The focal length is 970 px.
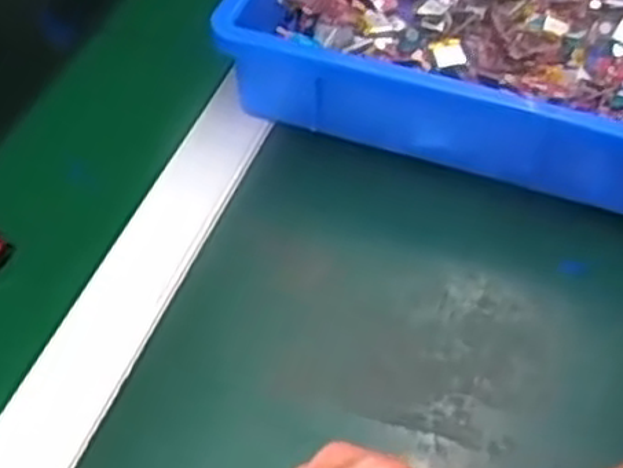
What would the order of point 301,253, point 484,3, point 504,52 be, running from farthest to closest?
point 484,3 → point 504,52 → point 301,253

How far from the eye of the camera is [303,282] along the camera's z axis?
1.639 ft

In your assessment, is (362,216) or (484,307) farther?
(362,216)

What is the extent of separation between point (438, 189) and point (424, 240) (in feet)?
0.122

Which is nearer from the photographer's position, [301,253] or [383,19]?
[301,253]

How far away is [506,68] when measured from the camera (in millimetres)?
568

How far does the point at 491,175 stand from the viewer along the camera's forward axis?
1.751 ft

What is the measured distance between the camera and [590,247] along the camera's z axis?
50.6 centimetres

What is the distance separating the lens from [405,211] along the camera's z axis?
0.536 meters

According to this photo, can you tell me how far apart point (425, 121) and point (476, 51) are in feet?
0.271

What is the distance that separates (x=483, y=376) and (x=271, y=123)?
0.665 feet

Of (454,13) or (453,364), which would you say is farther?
(454,13)

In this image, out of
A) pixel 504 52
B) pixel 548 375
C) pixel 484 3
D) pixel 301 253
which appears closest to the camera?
pixel 548 375

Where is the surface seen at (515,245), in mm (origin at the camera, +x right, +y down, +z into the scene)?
(109, 6, 510)

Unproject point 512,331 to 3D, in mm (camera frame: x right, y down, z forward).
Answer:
(98, 47, 465)

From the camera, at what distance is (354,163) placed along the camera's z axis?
55.1cm

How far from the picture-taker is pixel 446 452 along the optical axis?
419mm

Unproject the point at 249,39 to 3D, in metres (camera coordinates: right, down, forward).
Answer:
(-0.032, -0.101, 0.509)

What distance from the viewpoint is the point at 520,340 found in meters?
0.460

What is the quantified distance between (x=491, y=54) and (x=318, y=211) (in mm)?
145

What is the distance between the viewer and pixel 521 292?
48.6 cm

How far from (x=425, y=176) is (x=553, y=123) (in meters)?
0.087
